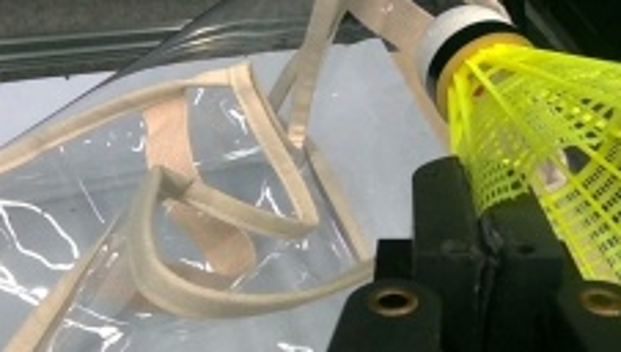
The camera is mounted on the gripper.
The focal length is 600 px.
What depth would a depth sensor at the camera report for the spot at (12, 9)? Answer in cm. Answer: roughly 137.4 cm
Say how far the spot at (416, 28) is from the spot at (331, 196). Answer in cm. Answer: roughly 14.8 cm
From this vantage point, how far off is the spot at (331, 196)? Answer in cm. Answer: roughly 41.6 cm
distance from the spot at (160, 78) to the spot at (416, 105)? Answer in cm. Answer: roughly 22.6 cm
